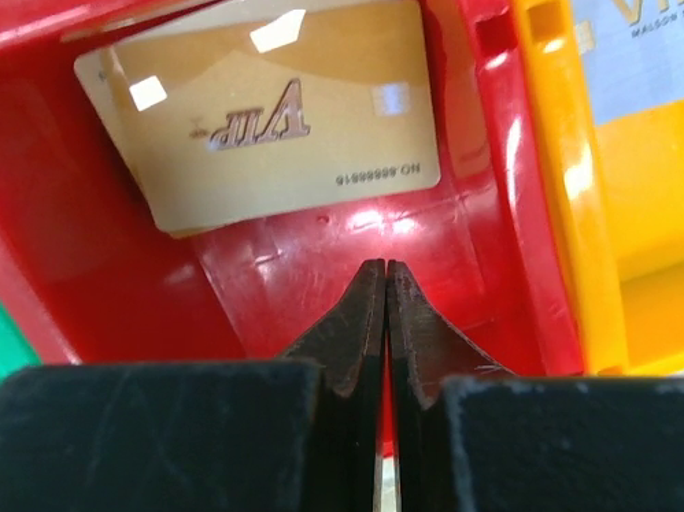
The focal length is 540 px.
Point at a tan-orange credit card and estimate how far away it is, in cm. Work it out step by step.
Position in the image: (296, 111)
Edge pixels: (126, 141), (428, 86)
Size in the image = √((428 − 126)² + (141 − 86)²) = 307 px
True size ≈ 8.5 cm
Distance = focal length × true size / size in the image = 540 × 8.5 / 307 = 15.0 cm
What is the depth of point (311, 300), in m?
0.205
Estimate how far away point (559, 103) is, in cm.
10.9
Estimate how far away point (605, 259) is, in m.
0.123
